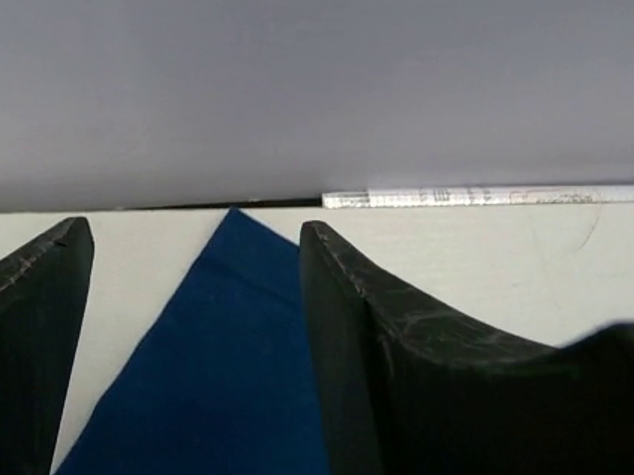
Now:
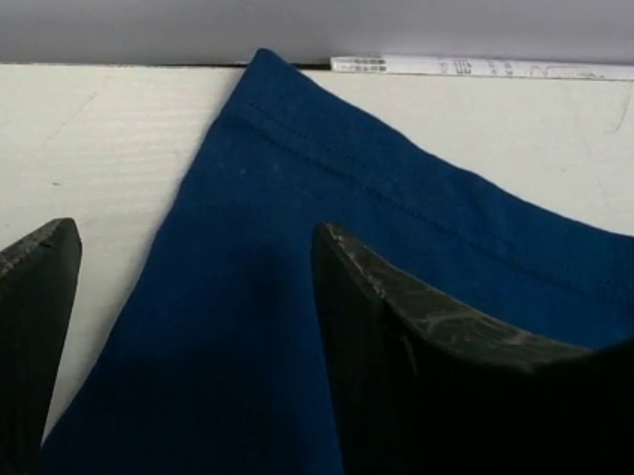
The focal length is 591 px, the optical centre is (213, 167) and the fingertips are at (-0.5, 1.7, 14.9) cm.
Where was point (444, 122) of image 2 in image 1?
[407, 246]
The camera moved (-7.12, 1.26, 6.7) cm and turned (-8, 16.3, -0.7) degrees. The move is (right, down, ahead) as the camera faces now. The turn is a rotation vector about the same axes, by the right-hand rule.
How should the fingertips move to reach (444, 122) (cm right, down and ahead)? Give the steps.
Same point in image 1: (407, 246)
Lens distortion: small
Corrected for the turn = (407, 246) rotated by (8, -16.3, 0.7) degrees = (231, 162)
Disparity in x = 231 - 444 = -213 px
Pixels from centre = 231 - 213 = 18 px
Depth = (focal length * move right - pixels from centre * move ahead) / disparity = (591 * (-7.12) - 18 * 6.7) / (-213) = (-4207.92 - 120.6) / (-213) = -4328.52 / (-213) = 20.3 cm
Right of the camera = (x - centre x) * depth / focal length = (444 - 213) * 20.3 / 591 = 7.9 cm
Down from the camera = (y - centre y) * depth / focal length = (122 - 167) * 20.3 / 591 = -1.5 cm
From the fingertips = (right, down, depth) - fingertips = (7.9, -1.5, 20.3) - (-0.5, 1.7, 14.9) = (8.4, -3.2, 5.4) cm
Between the fingers? no
